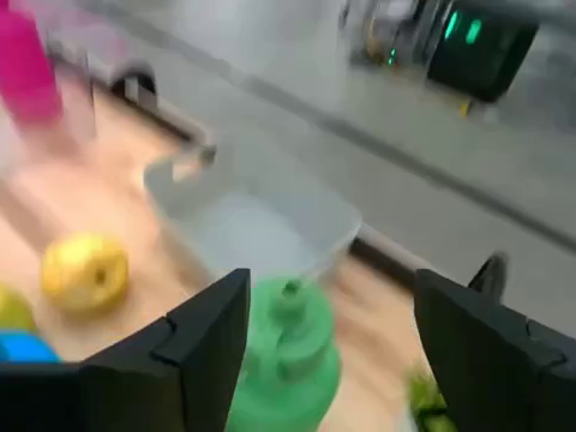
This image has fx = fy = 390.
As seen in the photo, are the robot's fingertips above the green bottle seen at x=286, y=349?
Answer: Yes
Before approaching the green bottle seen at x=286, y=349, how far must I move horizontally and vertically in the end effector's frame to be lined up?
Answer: 0.6 inches left, 2.3 inches down
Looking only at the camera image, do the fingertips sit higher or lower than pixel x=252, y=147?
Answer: Lower
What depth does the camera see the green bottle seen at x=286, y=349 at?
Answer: Roughly 6.7 inches
